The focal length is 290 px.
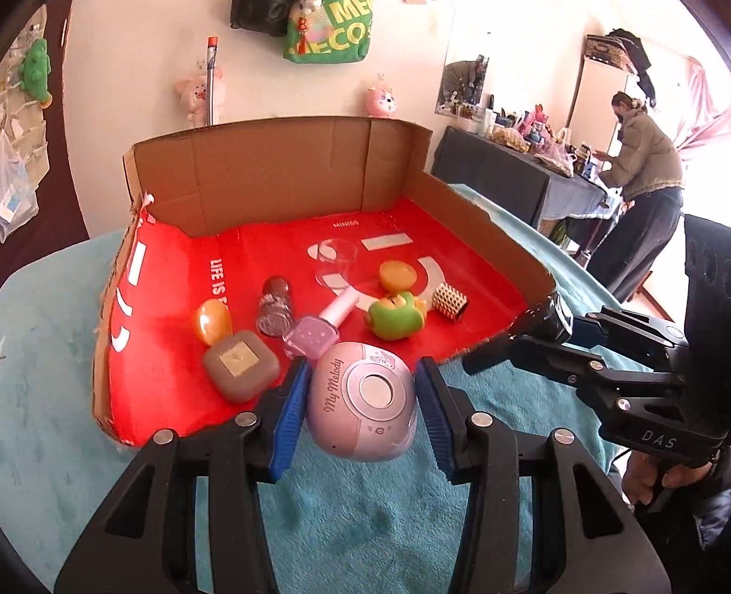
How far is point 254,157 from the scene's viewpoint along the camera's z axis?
28.0cm

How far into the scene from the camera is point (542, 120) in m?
1.365

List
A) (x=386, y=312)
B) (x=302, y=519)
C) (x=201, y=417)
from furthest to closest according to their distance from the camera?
(x=386, y=312) > (x=201, y=417) > (x=302, y=519)

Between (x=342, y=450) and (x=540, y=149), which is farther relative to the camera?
(x=540, y=149)

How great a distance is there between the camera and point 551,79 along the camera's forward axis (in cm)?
125.4

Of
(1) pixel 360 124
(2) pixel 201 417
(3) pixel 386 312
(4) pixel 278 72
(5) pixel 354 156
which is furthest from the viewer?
(4) pixel 278 72

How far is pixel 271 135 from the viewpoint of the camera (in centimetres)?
27.0

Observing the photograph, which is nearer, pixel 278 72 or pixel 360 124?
pixel 360 124

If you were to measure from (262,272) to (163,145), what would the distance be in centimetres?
18.3

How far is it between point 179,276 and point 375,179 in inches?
10.84

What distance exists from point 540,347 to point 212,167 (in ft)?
1.111

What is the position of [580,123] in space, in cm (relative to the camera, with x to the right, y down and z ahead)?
(169.9, -135.4, 146.3)

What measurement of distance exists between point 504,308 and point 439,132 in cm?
139.3

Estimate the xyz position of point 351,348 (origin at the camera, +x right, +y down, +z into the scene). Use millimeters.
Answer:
(-6, 22, 120)

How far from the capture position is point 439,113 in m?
1.238

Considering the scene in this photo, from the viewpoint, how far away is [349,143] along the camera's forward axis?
0.320 m

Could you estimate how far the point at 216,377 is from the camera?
170 mm

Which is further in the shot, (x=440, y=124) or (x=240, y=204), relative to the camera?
(x=440, y=124)

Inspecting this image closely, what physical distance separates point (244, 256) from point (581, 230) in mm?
2180

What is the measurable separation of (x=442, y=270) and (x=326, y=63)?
101.4 cm

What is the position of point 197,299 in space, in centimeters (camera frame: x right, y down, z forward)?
(-15.8, 0.3, 23.7)

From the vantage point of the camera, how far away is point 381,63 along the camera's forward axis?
37.58 inches

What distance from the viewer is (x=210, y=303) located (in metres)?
0.196
